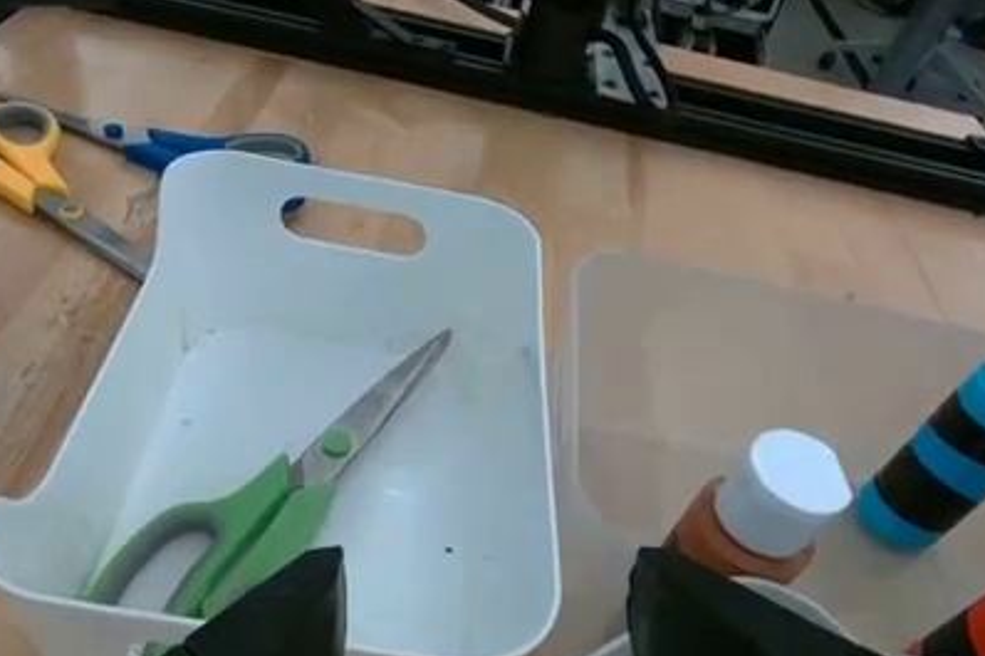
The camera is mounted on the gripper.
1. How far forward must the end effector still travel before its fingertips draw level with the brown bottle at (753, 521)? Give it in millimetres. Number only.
87
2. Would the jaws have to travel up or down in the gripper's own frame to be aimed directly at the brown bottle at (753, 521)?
down
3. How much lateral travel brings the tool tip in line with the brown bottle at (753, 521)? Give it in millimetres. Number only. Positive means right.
+77
